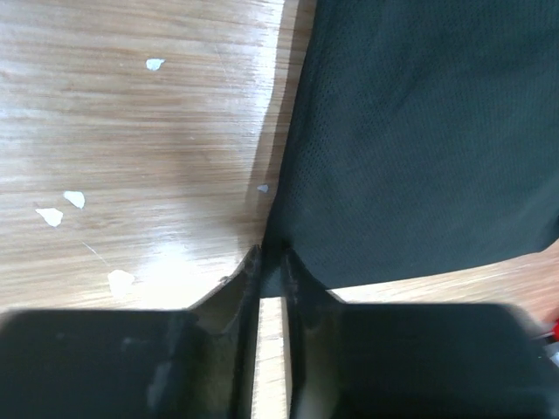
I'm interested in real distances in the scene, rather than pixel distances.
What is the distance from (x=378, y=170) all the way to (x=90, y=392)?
136 mm

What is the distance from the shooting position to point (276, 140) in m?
0.13

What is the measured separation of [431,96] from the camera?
0.13 meters

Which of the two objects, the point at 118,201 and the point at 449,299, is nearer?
the point at 118,201

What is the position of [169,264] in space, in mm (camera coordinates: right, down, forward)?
(-47, 23, 145)

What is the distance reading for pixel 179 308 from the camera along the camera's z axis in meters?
0.16

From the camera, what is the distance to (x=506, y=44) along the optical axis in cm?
12.8

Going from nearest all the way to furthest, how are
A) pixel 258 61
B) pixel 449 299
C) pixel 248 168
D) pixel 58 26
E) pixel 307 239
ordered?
1. pixel 58 26
2. pixel 258 61
3. pixel 248 168
4. pixel 307 239
5. pixel 449 299

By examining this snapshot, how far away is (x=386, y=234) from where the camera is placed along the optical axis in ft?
0.57

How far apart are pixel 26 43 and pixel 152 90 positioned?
1.20 inches

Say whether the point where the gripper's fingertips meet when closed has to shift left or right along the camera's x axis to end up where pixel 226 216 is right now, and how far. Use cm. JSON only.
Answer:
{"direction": "left", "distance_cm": 1.9}

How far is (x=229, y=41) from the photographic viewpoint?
10.0cm

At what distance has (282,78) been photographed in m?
0.11

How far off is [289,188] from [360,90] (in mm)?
45

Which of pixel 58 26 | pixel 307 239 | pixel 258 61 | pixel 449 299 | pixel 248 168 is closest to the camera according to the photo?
pixel 58 26

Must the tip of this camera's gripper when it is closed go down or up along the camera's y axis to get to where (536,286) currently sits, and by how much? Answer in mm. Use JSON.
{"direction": "down", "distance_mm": 56}

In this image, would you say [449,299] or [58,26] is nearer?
[58,26]

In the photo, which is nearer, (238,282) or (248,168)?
(238,282)

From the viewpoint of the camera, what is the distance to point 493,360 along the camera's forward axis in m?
0.03

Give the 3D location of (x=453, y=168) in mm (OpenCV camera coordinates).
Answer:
(82, -21, 162)

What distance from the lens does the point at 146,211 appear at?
12.5 centimetres

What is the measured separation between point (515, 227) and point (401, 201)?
0.360ft

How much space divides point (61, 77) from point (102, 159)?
0.085ft

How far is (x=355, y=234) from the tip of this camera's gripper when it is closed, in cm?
4.3

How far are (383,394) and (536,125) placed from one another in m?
0.18

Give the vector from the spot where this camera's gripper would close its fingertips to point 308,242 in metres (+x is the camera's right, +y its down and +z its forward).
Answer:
(0.017, -0.004, 0.010)

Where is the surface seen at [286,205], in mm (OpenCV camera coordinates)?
(3, -2, 144)
